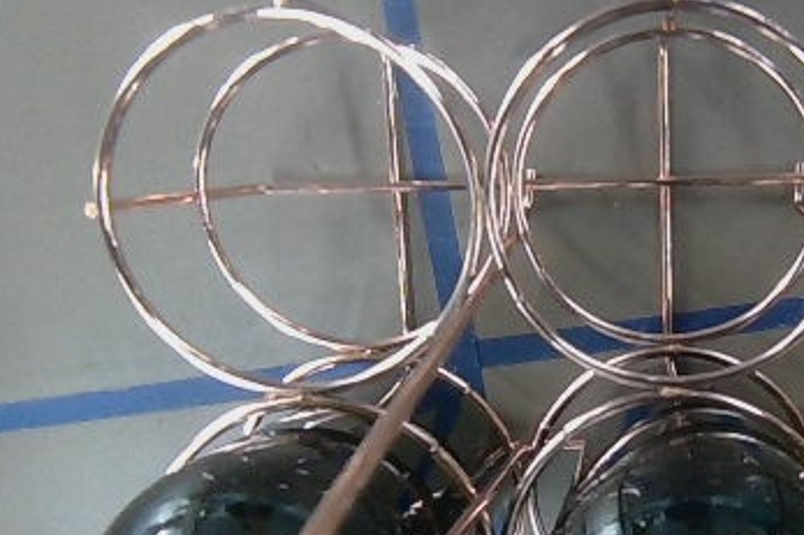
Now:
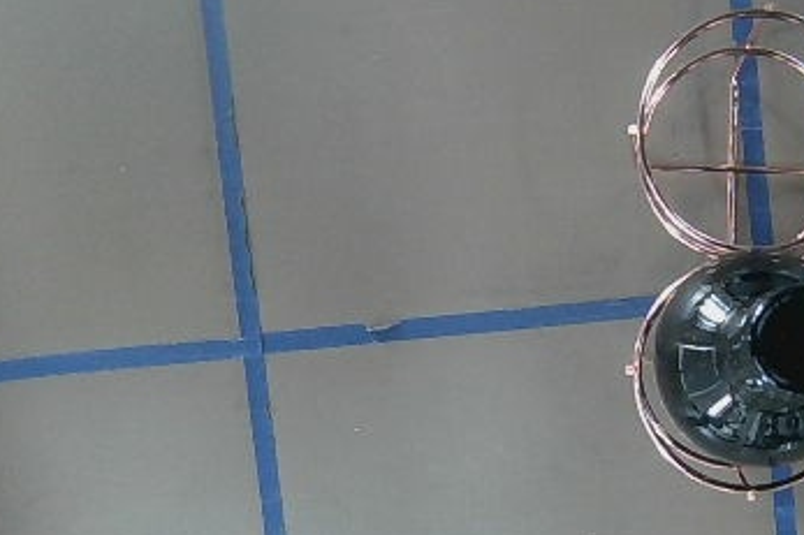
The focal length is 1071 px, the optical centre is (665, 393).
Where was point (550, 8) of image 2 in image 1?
out of view
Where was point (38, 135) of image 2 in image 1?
out of view
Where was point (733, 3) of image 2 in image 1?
out of view
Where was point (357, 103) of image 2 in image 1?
out of view
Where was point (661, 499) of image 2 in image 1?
out of view
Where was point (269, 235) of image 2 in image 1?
out of view
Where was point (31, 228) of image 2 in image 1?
out of view
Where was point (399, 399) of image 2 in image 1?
out of view
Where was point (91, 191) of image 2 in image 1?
out of view
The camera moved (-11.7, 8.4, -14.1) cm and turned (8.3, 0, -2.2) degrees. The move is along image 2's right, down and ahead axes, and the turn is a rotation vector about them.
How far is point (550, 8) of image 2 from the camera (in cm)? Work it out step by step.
Same point in image 1: out of view, so can't triangulate
Depth by eye ≈ 49.1 cm
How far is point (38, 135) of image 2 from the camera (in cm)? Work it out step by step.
Same point in image 1: out of view, so can't triangulate
Depth by eye ≈ 49.8 cm
